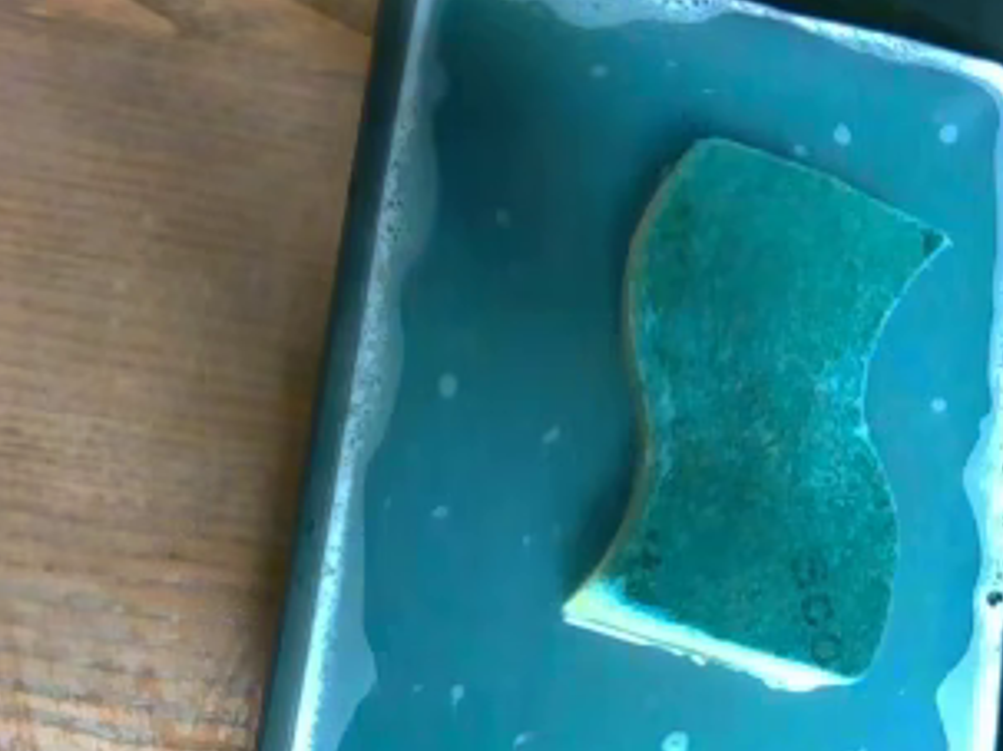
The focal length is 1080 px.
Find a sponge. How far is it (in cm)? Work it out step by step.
Position in the image: (746, 567)
Endpoints: (717, 659), (807, 171)
Apparent span = √((807 - 717)² + (659 - 171)²) = 496 px
Physical span ≈ 11.7 cm
Distance from the camera = focal length · physical span / apparent span = 1080 · 11.7 / 496 = 25.5 cm
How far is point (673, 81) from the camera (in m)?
0.28
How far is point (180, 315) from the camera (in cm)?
25.4
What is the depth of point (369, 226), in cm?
25.9
